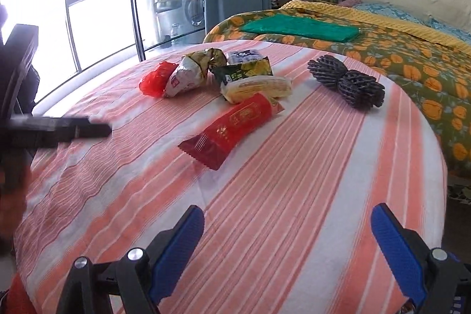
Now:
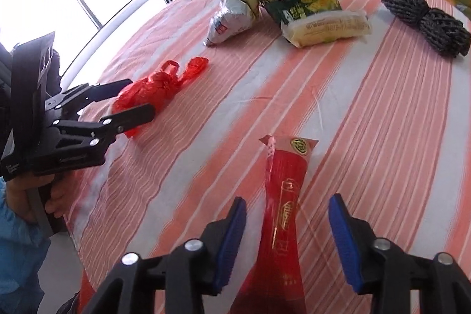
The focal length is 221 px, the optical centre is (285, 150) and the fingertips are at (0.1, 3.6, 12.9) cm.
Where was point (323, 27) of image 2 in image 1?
[252, 87]
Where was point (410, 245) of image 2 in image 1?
[307, 254]
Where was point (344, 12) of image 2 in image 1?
[272, 77]
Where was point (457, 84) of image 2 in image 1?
[368, 128]
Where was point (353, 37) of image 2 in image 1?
[278, 97]
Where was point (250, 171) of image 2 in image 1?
[171, 184]
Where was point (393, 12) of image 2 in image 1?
[318, 79]
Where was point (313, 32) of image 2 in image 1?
[244, 90]
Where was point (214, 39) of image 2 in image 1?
[169, 91]
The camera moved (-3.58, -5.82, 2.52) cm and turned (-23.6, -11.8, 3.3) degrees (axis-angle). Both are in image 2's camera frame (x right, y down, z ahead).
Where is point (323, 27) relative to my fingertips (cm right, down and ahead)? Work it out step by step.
In image 1: (252, 87)
Lens distortion: too large to triangulate
Depth ≈ 19.3 cm
Right of the camera ≈ 3.9 cm
Down from the camera ≈ -12.2 cm
Offset = (right, down, depth) - fingertips = (3.9, -12.2, 19.3) - (0.1, 3.6, 12.9) = (3.8, -15.8, 6.4) cm
Between the fingers? no
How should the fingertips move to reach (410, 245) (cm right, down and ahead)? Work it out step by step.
In image 1: (307, 254)
Lens distortion: too large to triangulate
Depth ≈ 12.1 cm
Right of the camera ≈ 8.4 cm
Down from the camera ≈ 6.4 cm
Offset = (right, down, depth) - fingertips = (8.4, 6.4, 12.1) - (0.1, 3.6, 12.9) = (8.3, 2.8, -0.8) cm
Between the fingers? no
